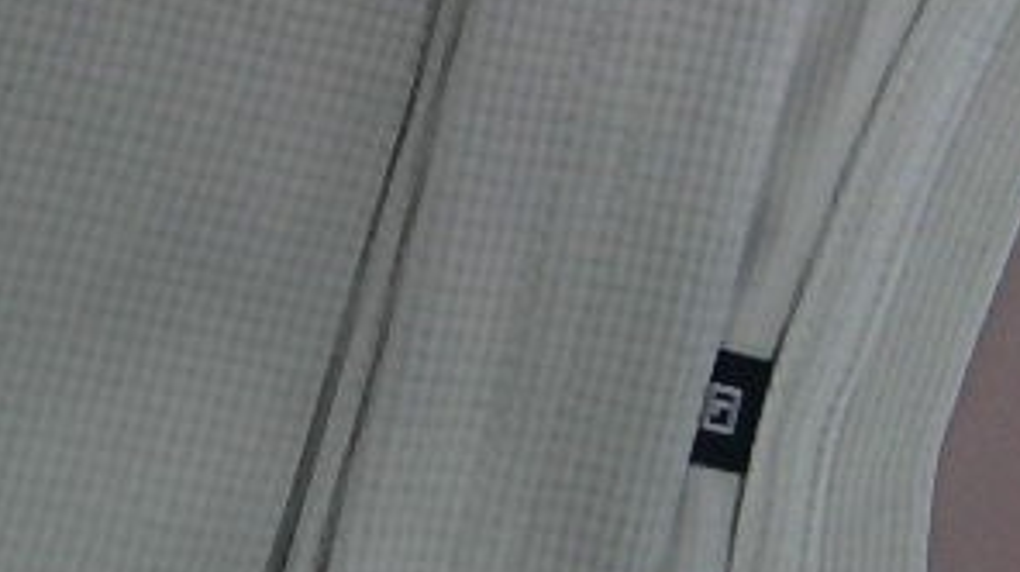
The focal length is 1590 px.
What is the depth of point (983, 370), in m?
0.202
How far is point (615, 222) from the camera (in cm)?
19.0
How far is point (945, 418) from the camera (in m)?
0.201
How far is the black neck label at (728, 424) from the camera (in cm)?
19.0
